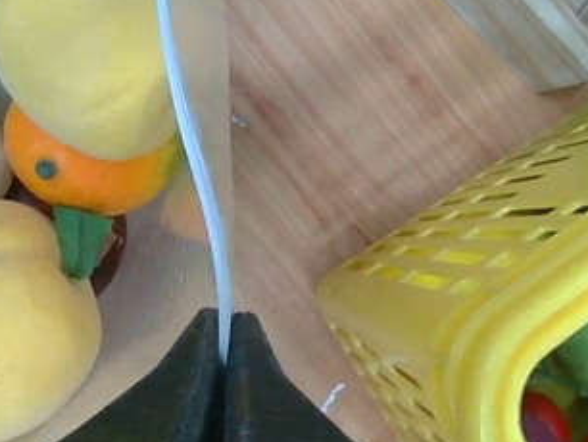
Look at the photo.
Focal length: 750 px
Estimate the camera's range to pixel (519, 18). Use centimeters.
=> It's roughly 38.1 centimeters from the lens.
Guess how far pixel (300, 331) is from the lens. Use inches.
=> It's 15.5 inches away.
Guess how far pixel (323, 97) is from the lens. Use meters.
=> Depth: 0.394 meters.
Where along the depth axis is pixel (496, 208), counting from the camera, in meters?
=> 0.301 meters or so.
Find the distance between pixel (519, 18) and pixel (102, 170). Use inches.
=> Around 9.7 inches.
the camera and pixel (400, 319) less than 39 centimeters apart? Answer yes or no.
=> Yes.
